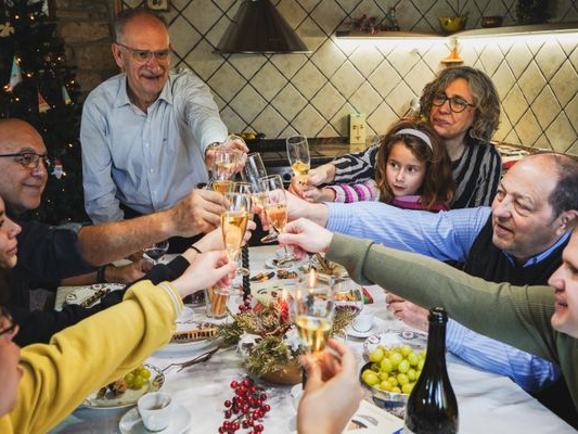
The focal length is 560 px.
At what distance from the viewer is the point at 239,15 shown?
349 cm

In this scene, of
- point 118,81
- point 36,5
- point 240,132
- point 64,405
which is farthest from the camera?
point 240,132

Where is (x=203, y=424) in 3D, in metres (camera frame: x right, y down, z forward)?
(-0.19, 0.45, 1.20)

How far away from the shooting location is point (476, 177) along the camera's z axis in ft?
8.10

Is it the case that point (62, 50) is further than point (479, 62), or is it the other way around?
point (479, 62)

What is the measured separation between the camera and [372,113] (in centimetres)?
444

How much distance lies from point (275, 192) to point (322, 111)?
2910 millimetres

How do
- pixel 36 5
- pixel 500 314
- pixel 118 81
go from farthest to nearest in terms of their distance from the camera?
1. pixel 36 5
2. pixel 118 81
3. pixel 500 314

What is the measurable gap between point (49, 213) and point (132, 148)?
3.33ft

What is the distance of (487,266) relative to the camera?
5.85 ft

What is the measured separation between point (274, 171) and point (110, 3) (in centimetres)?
161

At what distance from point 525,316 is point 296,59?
127 inches

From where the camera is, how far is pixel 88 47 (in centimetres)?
375

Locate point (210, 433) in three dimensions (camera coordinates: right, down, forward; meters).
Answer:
(-0.17, 0.46, 1.18)

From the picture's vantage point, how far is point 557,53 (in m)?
3.66

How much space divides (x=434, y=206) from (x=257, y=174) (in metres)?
0.88

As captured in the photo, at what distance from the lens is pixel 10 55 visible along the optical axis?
3372mm

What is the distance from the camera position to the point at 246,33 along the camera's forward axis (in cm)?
335

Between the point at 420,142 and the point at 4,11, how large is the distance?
2.77m

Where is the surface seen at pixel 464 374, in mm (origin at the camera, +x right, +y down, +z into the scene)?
(435, 391, 1388)

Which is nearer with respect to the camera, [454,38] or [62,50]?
[62,50]

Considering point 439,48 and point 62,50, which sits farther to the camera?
point 439,48

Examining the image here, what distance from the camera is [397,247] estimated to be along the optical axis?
2110 millimetres
